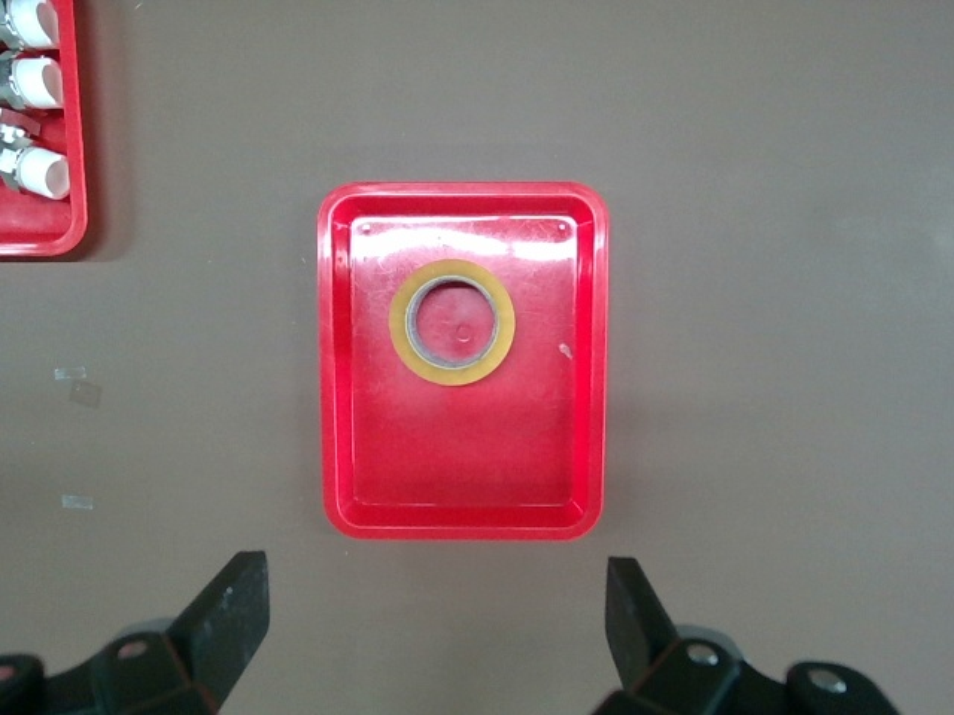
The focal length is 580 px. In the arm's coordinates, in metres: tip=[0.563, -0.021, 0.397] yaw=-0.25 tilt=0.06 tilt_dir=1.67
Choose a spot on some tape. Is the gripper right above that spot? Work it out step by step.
Tape: at (428, 365)
Where the gripper would land: (474, 396)
Error right in the image ≈ -0.039 m
Error up in the image ≈ 0.033 m
Image right, in the arm's axes = (cos(yaw), sin(yaw)) = (cos(-0.25), sin(-0.25)) = (0.969, -0.247)
Image up, in the arm's axes = (-sin(yaw), cos(yaw)) = (0.247, 0.969)
Move = error right × image right + error up × image up = -0.039 × (0.969, -0.247) + 0.033 × (0.247, 0.969) = (-0.030, 0.042) m
Target = tip + move = (0.563, -0.021) + (-0.030, 0.042) = (0.533, 0.021) m
Distance to move = √((-0.030)² + 0.042²) = 0.052 m
Lined up (within 0.02 m)? 0.052 ≥ 0.02, so no
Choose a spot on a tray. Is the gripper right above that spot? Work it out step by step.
Tray: at (462, 291)
Where the gripper would land: (474, 396)
Error right in the image ≈ -0.009 m
Error up in the image ≈ 0.102 m
Image right, in the arm's axes = (cos(yaw), sin(yaw)) = (cos(-0.25), sin(-0.25)) = (0.969, -0.247)
Image up, in the arm's axes = (-sin(yaw), cos(yaw)) = (0.247, 0.969)
Move = error right × image right + error up × image up = -0.009 × (0.969, -0.247) + 0.102 × (0.247, 0.969) = (0.016, 0.101) m
Target = tip + move = (0.563, -0.021) + (0.016, 0.101) = (0.579, 0.080) m
Distance to move = √(0.016² + 0.101²) = 0.102 m
Lined up (within 0.02 m)? 0.102 ≥ 0.02, so no
